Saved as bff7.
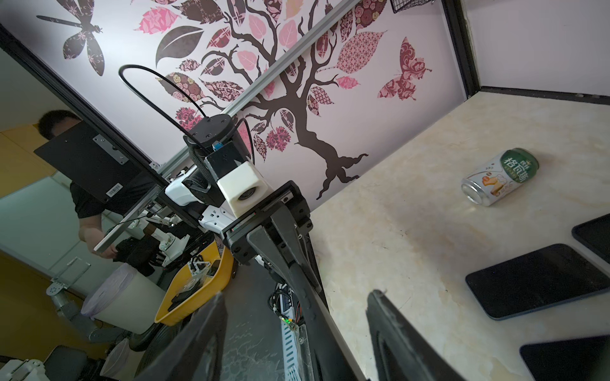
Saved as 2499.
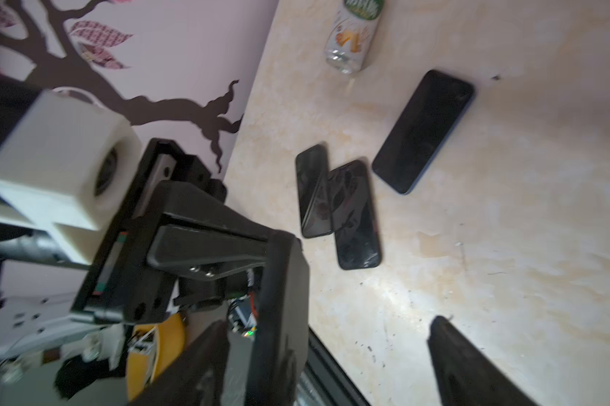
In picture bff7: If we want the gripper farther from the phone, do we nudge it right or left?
left
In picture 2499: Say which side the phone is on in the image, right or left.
right
